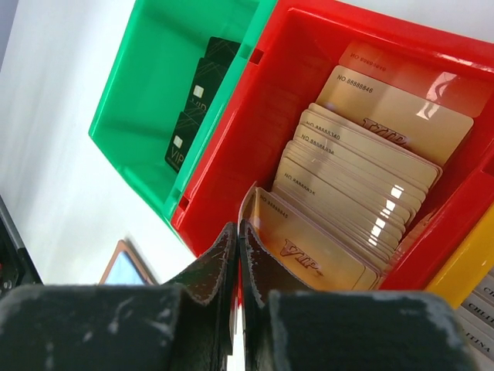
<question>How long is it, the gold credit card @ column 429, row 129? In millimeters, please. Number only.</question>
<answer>82</answer>
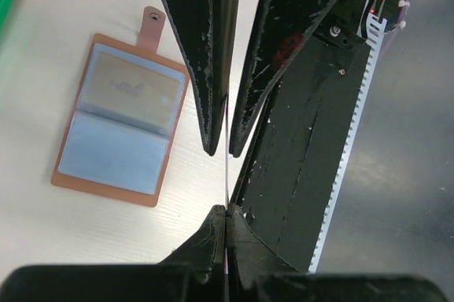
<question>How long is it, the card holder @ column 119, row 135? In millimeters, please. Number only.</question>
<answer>160</answer>
